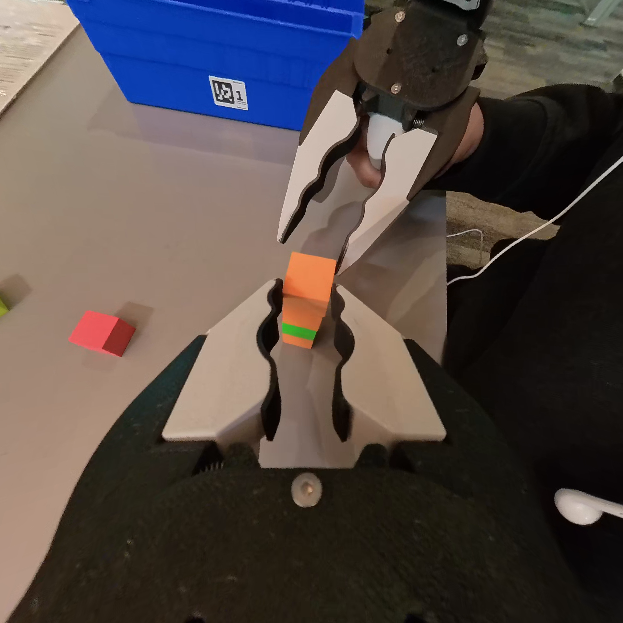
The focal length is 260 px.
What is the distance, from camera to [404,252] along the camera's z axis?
11.07 inches

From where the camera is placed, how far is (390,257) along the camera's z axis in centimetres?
27.7

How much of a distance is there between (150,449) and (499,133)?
32.9cm

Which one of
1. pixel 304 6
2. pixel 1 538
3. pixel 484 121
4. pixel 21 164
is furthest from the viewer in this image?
pixel 304 6

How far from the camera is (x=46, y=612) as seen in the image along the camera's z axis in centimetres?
3.9

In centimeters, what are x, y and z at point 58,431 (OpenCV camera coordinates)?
(-18.1, 8.6, 18.8)

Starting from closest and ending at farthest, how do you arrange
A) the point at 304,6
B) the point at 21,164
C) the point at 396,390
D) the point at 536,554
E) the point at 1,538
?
the point at 536,554 < the point at 396,390 < the point at 1,538 < the point at 21,164 < the point at 304,6

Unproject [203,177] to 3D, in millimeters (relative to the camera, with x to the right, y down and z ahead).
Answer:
(-122, -150, 295)

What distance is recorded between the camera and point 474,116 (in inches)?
8.50

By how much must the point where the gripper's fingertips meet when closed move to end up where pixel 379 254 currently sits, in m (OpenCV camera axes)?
(0.072, -0.046, 0.124)

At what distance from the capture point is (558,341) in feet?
0.497

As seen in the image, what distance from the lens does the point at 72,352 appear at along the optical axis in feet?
0.687

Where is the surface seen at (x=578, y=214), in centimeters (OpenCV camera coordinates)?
(19.1, -6.9, 18.7)

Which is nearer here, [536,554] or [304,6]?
[536,554]

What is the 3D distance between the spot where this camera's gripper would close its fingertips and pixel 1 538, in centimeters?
24.8

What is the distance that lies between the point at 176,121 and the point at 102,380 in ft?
1.036

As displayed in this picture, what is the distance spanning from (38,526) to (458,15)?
0.401 m

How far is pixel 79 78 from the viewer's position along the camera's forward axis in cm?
33.9

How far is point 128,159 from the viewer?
0.294m

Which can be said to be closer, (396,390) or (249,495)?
(249,495)

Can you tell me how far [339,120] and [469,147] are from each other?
0.136 metres

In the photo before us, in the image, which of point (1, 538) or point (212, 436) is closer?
point (212, 436)

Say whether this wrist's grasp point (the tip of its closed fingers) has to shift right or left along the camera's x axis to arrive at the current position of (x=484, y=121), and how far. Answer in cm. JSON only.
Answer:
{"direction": "right", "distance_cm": 15.1}

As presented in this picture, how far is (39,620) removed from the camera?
0.039 m

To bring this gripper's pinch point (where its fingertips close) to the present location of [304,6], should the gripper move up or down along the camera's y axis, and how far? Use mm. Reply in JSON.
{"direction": "up", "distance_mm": 409}

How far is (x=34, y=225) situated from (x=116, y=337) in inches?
6.37

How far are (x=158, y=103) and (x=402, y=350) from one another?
1.386 ft
